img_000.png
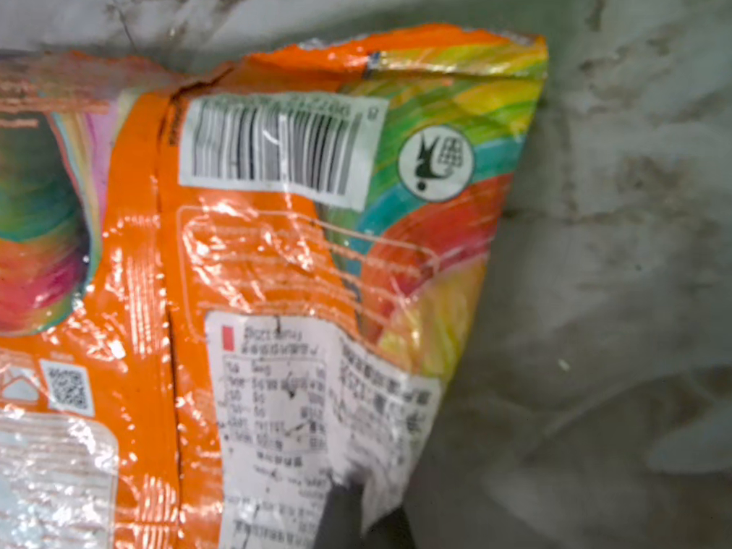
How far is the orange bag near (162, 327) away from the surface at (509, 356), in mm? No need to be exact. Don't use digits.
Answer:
sixty-nine millimetres
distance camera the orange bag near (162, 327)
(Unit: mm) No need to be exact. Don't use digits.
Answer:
ninety-nine millimetres
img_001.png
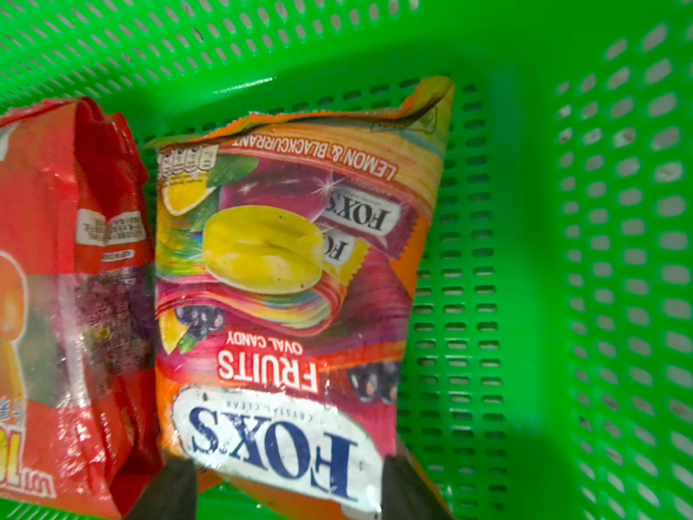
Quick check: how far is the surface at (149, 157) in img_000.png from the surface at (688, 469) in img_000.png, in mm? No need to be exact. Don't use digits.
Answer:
one hundred ten millimetres
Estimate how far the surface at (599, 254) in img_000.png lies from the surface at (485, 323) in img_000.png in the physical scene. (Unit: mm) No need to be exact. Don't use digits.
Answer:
twenty-four millimetres
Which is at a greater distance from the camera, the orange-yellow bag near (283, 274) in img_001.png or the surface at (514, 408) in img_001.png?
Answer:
the surface at (514, 408) in img_001.png
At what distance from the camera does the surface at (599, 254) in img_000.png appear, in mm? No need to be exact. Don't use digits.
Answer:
eighty-seven millimetres
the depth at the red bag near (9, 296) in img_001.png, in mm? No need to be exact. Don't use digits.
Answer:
one hundred forty millimetres
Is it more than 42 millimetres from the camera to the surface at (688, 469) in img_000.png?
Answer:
yes
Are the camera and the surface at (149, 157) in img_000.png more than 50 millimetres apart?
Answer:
yes
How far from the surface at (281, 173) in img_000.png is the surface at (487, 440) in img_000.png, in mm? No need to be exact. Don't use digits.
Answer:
sixty-three millimetres
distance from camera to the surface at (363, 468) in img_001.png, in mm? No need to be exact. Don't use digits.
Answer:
one hundred twenty-nine millimetres
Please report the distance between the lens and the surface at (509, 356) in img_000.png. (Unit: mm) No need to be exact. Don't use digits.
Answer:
ninety-five millimetres
